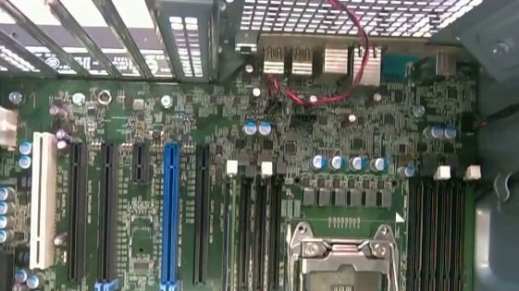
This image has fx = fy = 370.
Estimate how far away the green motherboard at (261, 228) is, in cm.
25.1
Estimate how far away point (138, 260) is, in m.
0.245
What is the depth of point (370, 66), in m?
0.219
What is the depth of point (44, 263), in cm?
23.0
